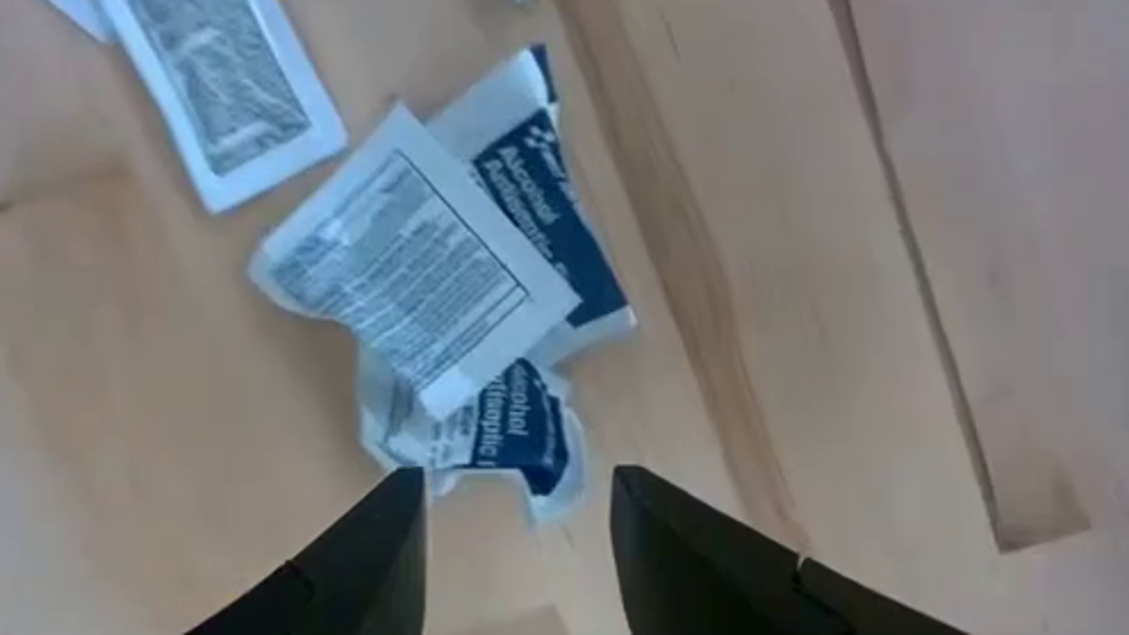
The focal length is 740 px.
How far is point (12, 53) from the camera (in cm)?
14.5
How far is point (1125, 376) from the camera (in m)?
0.14
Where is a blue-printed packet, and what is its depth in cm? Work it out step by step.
Position in the image: (497, 126)
Opposite edges: (483, 80), (599, 343)
Apparent span = √((599 − 483)² + (343 − 80)²) = 287 px
Physical span ≈ 5.3 cm
Depth = focal length × physical span ÷ apparent span = 740 × 5.3 ÷ 287 = 13.7 cm
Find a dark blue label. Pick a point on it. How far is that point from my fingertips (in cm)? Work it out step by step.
Where the fingertips would meet: pixel (537, 510), depth ≈ 10.9 cm
Dark blue label: pixel (522, 165), depth ≈ 13.6 cm
Forward = object depth − fingertip depth = 13.6 − 10.9 = 2.7 cm
Right of the fingertips ≈ 0.0 cm
Down from the fingertips ≈ -5.9 cm
Distance = √(forward² + right² + down²) = √(2.7² + 0.0² + (-5.9)²) = 6.5 cm
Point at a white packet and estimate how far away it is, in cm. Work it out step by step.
Position in the image: (203, 28)
Opposite edges: (153, 97), (291, 26)
Apparent span = √((291 − 153)² + (97 − 26)²) = 155 px
Physical span ≈ 3.0 cm
Depth = focal length × physical span ÷ apparent span = 740 × 3.0 ÷ 155 = 14.3 cm
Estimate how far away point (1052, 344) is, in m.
0.14
